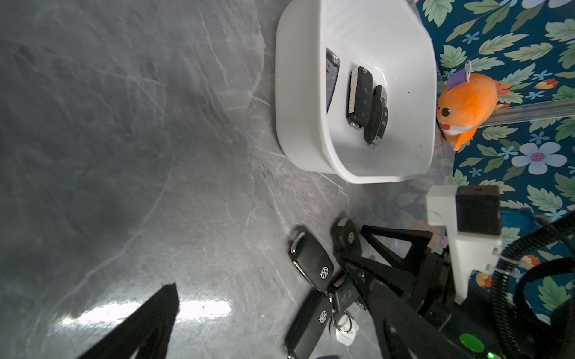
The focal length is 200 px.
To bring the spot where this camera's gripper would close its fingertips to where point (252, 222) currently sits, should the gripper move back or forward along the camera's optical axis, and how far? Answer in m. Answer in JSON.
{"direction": "forward", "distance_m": 0.077}

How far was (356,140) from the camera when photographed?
265mm

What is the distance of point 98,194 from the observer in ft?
0.361

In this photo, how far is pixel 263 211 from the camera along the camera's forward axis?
17.9 cm

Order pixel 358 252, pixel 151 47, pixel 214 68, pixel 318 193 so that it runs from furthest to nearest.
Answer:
pixel 358 252, pixel 318 193, pixel 214 68, pixel 151 47

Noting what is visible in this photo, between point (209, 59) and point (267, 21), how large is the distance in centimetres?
7.0

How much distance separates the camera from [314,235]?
22.5 cm

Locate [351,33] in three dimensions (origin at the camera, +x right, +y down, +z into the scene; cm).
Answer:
(8.2, -15.3, 22.3)

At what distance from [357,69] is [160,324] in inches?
10.99

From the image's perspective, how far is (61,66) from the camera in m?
0.100

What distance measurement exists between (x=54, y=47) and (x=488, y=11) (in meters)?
0.653

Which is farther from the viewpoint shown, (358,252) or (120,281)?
(358,252)

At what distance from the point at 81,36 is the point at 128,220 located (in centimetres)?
9.5

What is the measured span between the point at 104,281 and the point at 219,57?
154 millimetres

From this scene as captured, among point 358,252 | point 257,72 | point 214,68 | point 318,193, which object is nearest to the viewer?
point 214,68

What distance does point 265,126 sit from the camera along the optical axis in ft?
0.583

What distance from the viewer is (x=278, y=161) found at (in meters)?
0.188

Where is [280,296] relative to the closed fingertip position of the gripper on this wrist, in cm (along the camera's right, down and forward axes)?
(0.2, 5.5, 10.1)

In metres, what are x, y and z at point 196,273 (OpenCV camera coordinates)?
(-0.059, 0.063, 0.144)

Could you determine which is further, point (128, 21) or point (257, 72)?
point (257, 72)

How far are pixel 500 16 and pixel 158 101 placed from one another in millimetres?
638

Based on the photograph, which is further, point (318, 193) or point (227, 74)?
point (318, 193)

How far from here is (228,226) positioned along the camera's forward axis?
0.159 m

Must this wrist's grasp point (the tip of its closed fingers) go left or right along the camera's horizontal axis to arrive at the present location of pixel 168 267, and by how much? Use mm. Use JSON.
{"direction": "left", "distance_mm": 73}

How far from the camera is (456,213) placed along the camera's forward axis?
0.489 ft

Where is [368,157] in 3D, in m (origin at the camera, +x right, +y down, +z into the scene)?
(0.126, -0.030, 0.280)

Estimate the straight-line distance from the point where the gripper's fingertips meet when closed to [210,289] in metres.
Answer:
0.080
